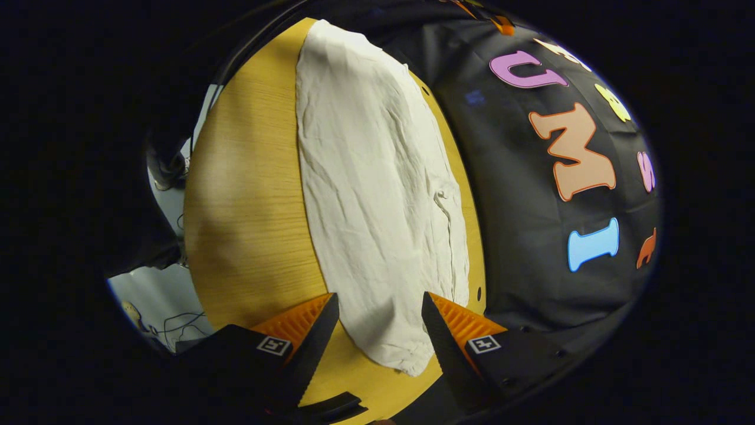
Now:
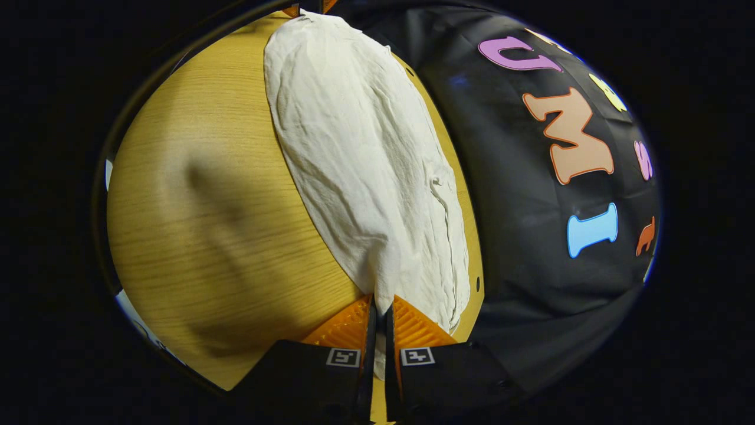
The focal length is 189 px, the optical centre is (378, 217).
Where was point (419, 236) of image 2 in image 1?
[420, 236]
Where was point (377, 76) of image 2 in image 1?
[393, 100]
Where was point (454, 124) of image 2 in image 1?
[465, 143]
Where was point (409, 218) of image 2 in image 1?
[411, 219]
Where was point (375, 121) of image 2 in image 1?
[389, 142]
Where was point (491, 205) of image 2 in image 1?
[496, 220]
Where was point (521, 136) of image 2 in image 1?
[526, 154]
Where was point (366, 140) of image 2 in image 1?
[381, 157]
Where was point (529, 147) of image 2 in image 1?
[534, 165]
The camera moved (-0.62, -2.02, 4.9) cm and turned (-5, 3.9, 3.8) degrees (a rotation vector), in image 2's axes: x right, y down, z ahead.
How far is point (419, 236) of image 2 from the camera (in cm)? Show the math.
In image 1: (420, 236)
Lens distortion: small
With the camera's turn undone = (420, 236) rotated by (5, -3.9, -3.8) degrees = (407, 217)
Shift in y = 217 - 236 = -19 px
Pixels from centre = 217 - 217 = 0 px
Depth = (focal length * move down - pixels from centre * move ahead) / shift = (189 * (-2.02) - 0 * 4.9) / (-19) = (-381.78 - 0) / (-19) = -381.78 / (-19) = 20.1 cm
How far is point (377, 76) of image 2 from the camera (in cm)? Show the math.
In image 1: (393, 100)
Lens distortion: too large to triangulate
Depth ≈ 19.5 cm
